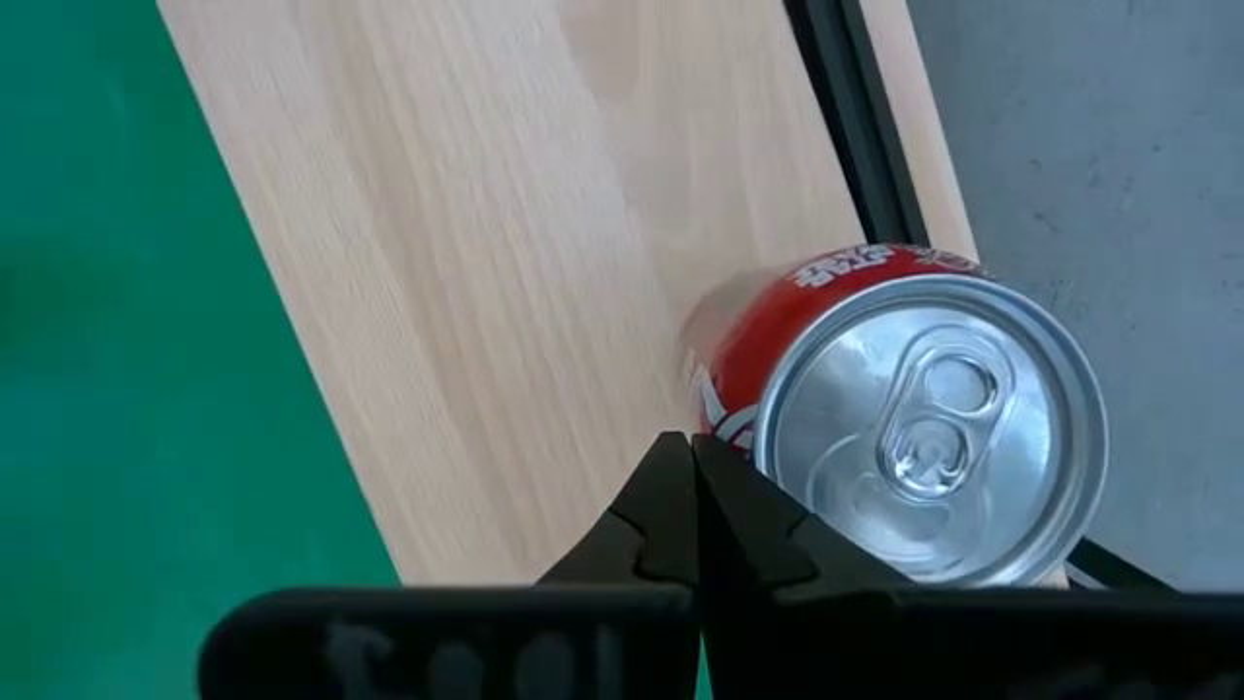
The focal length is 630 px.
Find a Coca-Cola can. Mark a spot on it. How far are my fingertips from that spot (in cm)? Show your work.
Where the fingertips would meet: at (689, 460), depth ≈ 10.9 cm
Coca-Cola can: at (897, 382), depth ≈ 11.6 cm
Forward = object depth - fingertip depth = 11.6 - 10.9 = 0.7 cm
Right of the fingertips ≈ 3.9 cm
Down from the fingertips ≈ -1.3 cm
Total distance = √(forward² + right² + down²) = √(0.7² + 3.9² + (-1.3)²) = 4.2 cm
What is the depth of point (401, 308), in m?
0.21
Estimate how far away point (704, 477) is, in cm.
8.6
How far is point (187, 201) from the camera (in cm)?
25.9
